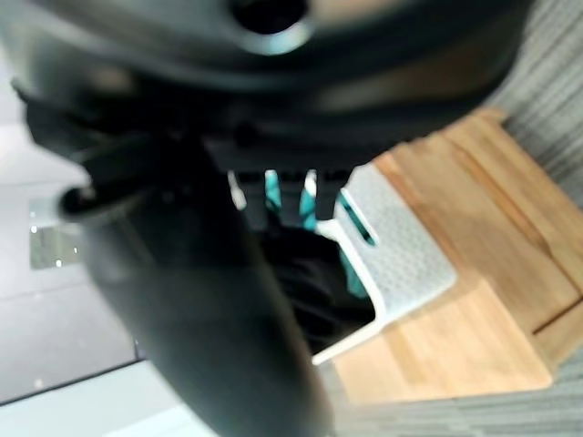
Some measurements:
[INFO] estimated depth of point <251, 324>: 0.07 m
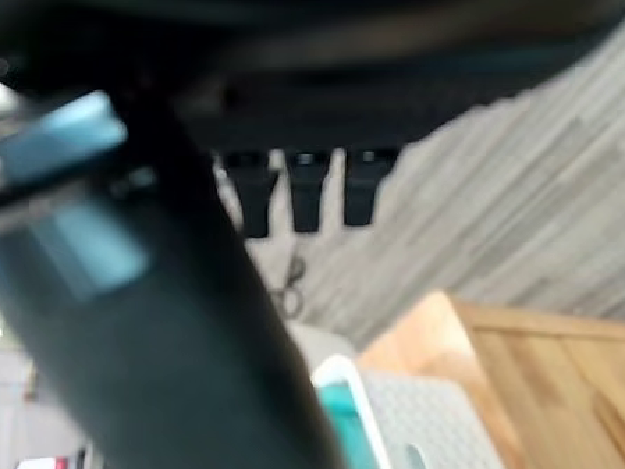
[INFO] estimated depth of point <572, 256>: 0.76 m
